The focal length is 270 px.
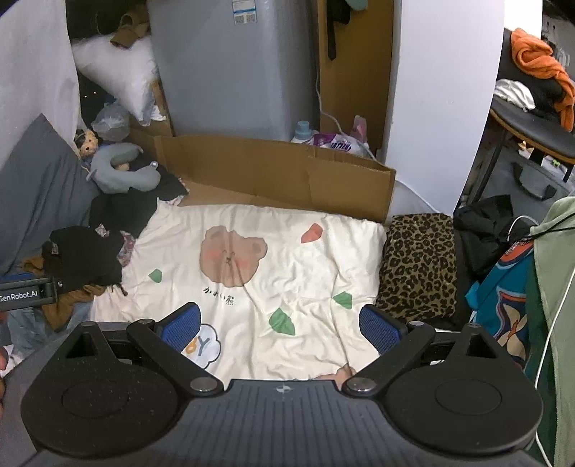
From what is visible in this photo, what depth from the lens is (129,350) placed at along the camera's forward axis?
0.077 metres

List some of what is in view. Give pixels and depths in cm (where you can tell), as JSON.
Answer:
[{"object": "folded leopard-print garment", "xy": [418, 262], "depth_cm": 59.5}, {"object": "bedsheet", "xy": [306, 272], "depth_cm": 68.4}, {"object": "table", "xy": [531, 132]}]

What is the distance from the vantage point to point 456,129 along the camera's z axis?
0.500 meters

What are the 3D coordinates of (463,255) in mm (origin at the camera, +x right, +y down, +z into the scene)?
(486, 27, 627)

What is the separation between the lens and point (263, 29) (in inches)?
21.22

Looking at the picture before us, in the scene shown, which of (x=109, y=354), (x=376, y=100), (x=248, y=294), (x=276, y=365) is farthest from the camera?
(x=376, y=100)

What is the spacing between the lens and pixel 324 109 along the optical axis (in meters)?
0.899

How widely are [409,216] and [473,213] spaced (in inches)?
9.58

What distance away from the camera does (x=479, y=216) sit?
27.77 inches

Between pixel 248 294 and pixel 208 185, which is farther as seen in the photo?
pixel 208 185

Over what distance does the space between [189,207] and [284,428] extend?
0.909 metres

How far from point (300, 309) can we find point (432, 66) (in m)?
0.632

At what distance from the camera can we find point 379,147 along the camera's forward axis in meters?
0.930

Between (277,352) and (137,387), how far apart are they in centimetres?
53.0

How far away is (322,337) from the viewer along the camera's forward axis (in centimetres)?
56.6

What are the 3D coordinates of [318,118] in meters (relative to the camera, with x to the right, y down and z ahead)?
(0.124, -0.494, 0.960)

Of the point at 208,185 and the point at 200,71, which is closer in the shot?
the point at 200,71

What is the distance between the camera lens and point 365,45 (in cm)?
66.3
